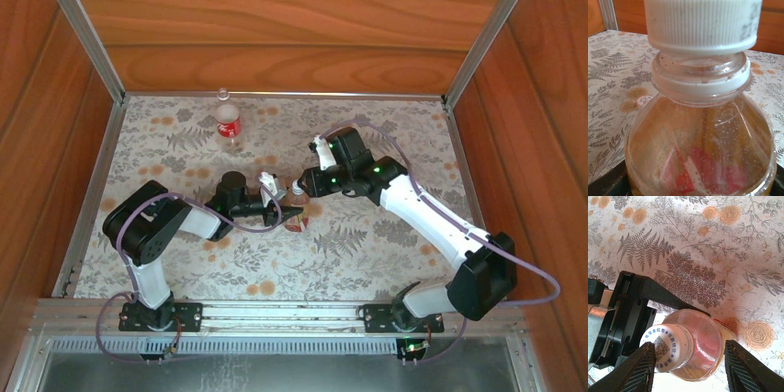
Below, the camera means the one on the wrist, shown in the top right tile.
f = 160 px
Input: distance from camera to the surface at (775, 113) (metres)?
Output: Approx. 0.285 metres.
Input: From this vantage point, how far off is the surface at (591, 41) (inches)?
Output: Approx. 21.1 inches.
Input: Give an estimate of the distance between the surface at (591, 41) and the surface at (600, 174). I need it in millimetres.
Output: Approx. 489 millimetres.
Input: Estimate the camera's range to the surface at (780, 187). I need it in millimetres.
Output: Approx. 59 millimetres.
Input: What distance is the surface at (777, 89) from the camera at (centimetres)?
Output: Approx. 35.1 centimetres.
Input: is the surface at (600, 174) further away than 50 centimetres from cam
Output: No.
